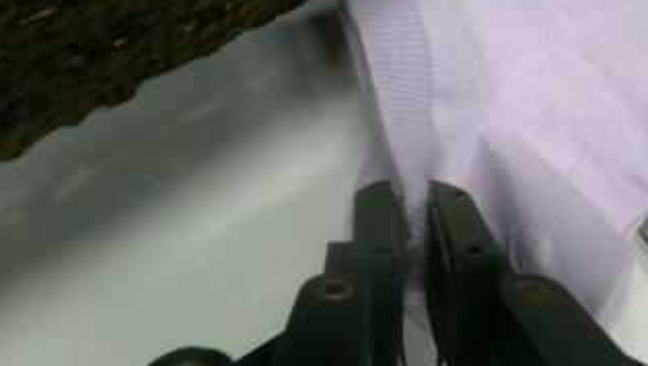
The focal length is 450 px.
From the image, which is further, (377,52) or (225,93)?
(225,93)

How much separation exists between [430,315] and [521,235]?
0.026 meters

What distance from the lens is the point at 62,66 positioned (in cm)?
9.6

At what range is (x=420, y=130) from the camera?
0.093 meters

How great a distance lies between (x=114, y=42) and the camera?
99 mm

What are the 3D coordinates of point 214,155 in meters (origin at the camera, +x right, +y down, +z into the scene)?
(-0.027, -0.007, 0.115)

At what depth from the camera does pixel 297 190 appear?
0.115m

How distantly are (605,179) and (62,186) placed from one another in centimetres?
12.7

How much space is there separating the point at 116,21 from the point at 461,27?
0.241 feet

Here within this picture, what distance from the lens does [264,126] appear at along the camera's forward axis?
0.119m

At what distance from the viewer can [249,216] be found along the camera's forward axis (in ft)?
0.366

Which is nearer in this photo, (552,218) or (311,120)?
(552,218)

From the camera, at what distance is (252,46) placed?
125mm

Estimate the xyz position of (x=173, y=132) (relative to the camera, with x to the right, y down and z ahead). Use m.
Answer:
(-0.037, -0.013, 0.116)

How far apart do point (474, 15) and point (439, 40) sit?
1.6 centimetres

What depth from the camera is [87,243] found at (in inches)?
4.20

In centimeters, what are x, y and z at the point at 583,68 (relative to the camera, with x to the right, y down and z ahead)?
(6.8, -3.0, 11.1)

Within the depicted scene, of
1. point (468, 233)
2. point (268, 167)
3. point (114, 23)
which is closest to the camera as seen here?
point (468, 233)

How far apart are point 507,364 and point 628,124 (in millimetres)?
80

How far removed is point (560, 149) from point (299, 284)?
0.227ft

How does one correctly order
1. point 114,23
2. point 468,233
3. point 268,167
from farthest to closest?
point 268,167, point 114,23, point 468,233

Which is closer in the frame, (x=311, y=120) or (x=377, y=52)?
(x=377, y=52)

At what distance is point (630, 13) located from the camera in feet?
0.405
